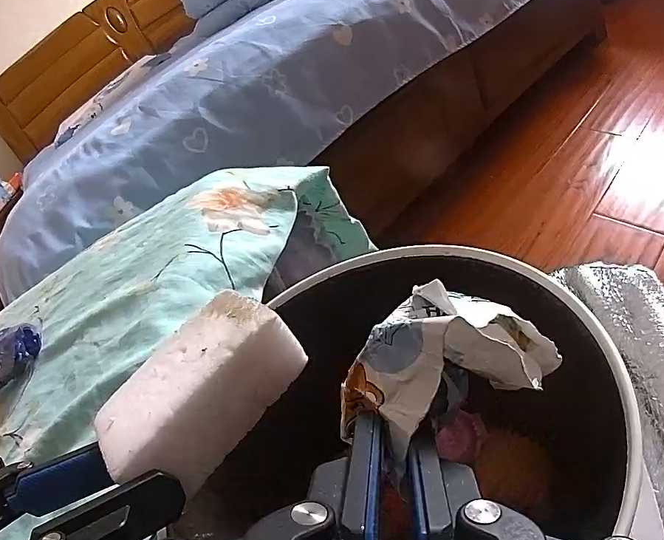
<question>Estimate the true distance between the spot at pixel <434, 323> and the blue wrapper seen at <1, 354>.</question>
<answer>14.4 in</answer>
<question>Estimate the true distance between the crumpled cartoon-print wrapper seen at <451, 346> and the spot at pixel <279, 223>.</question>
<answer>10.3 in</answer>
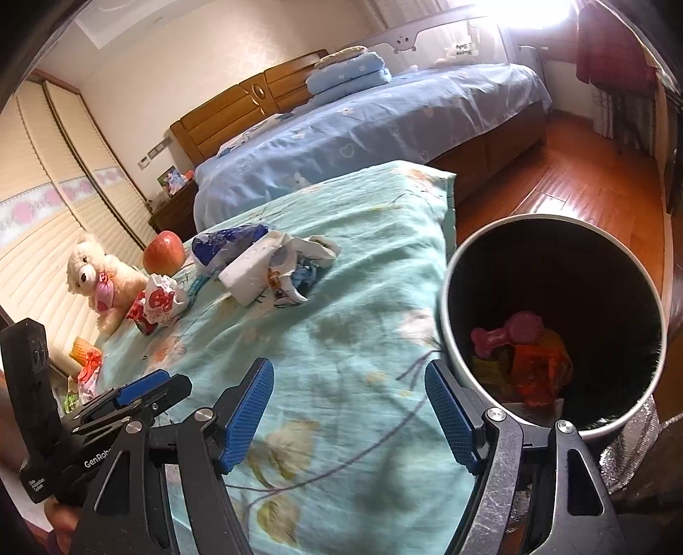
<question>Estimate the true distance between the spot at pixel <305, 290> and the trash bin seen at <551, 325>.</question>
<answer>11.4 in</answer>
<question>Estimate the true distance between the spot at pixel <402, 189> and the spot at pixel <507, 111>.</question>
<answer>40.4 in</answer>
